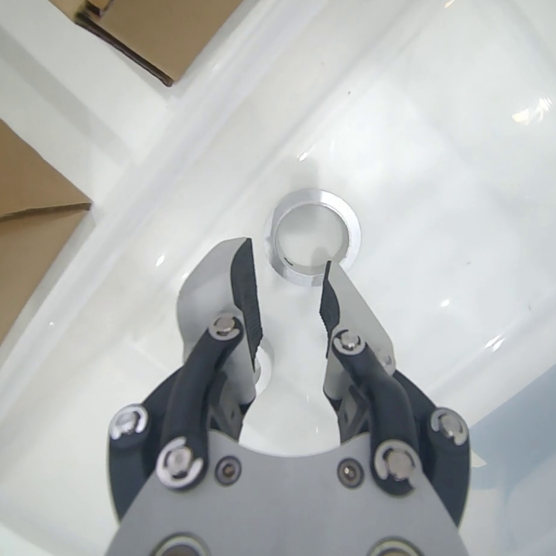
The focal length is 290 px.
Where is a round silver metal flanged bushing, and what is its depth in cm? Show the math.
Pixel: (297, 273)
Endpoints: (269, 260), (352, 210)
Span in pixels = sqrt((352 - 269)^2 + (260 - 210)^2) = 97 px
Real span ≈ 5.3 cm
Distance = focal length * real span / span in pixels = 290 * 5.3 / 97 = 15.8 cm
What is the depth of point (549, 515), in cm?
22.1
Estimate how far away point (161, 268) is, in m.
0.17
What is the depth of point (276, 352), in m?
0.18
